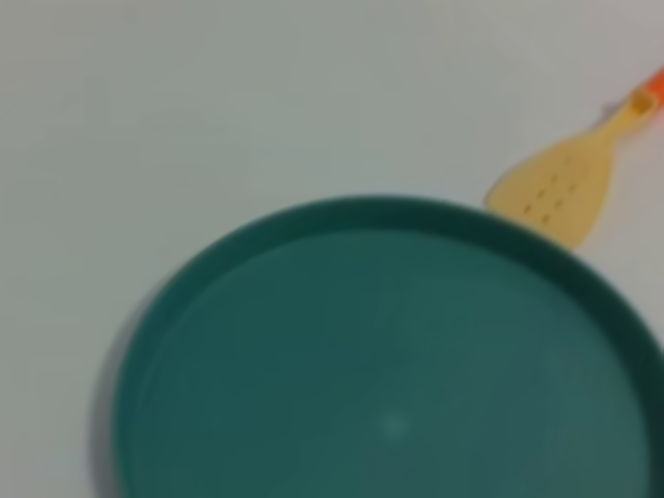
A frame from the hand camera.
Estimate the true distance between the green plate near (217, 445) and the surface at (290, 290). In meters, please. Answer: 0.086 m
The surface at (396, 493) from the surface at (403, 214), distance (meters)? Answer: 0.144 m
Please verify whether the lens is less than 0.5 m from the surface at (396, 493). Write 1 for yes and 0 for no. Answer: 1
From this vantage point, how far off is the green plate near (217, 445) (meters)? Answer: 0.416 m
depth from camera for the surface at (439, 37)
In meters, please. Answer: 0.616 m
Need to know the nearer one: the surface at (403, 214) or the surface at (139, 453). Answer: the surface at (139, 453)
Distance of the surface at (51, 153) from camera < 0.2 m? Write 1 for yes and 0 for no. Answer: 0
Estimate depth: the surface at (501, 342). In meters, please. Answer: 0.460 m
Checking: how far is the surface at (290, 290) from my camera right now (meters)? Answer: 0.471 m
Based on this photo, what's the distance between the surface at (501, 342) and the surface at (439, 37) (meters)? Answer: 0.225 m
